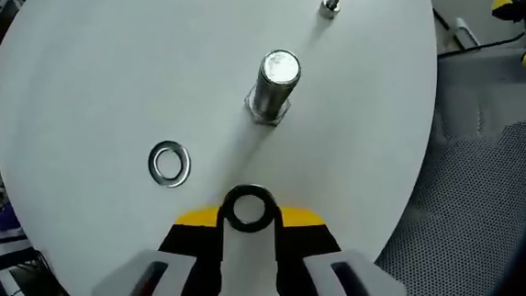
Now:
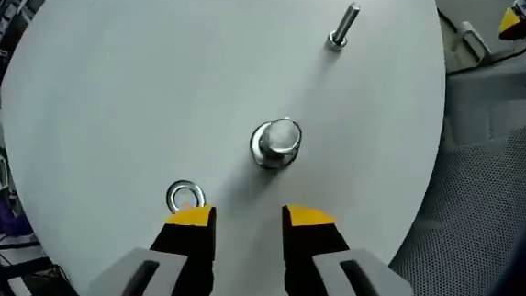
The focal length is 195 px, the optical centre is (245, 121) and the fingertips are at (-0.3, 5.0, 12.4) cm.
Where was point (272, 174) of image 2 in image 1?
[266, 133]
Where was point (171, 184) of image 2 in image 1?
[153, 147]
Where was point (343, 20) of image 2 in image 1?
out of view
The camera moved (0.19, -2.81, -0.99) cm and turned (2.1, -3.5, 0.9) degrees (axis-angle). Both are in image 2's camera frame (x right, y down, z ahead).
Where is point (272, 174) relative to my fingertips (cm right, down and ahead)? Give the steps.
Match in image 1: (266, 133)
Lens distortion: small
Corrected for the turn = (266, 133) rotated by (-2.1, 3.5, -0.9) degrees = (278, 140)
Shift in y = 140 - 174 = -34 px
Pixels from centre = 140 - 121 = 19 px
Depth = (focal length * move down - pixels from centre * move ahead) / shift = (195 * (-2.81) - 19 * (-0.99)) / (-34) = (-547.95 - (-18.81)) / (-34) = -529.14 / (-34) = 15.6 cm
Right of the camera = (x - centre x) * depth / focal length = (272 - 245) * 15.6 / 195 = 2.2 cm
Down from the camera = (y - centre y) * depth / focal length = (174 - 121) * 15.6 / 195 = 4.2 cm
From the fingertips = (right, down, depth) - fingertips = (2.2, 4.2, 15.6) - (-0.3, 5.0, 12.4) = (2.5, -0.8, 3.2) cm
Between the fingers? no
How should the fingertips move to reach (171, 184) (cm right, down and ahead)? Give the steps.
Match in image 1: (153, 147)
Lens distortion: too large to triangulate
Estimated depth ~ 15.5 cm
Right of the camera ~ -6.5 cm
Down from the camera ~ 5.4 cm
From the fingertips = (right, down, depth) - fingertips = (-6.5, 5.4, 15.5) - (-0.3, 5.0, 12.4) = (-6.2, 0.4, 3.1) cm
Between the fingers? no
